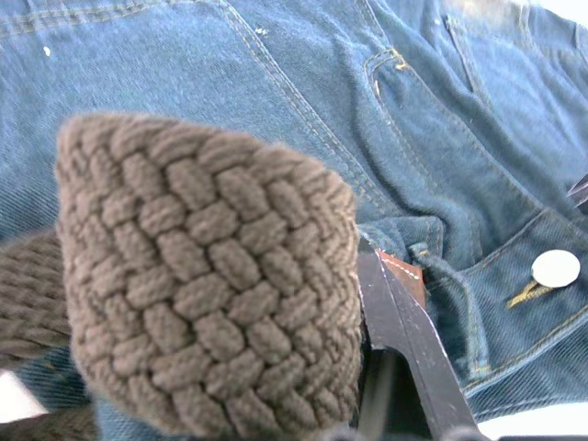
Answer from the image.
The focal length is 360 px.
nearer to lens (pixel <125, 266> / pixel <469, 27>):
Pixel <125, 266>
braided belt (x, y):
<203, 277>
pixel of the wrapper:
Not visible
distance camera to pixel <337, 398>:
6.3 centimeters
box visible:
Nope
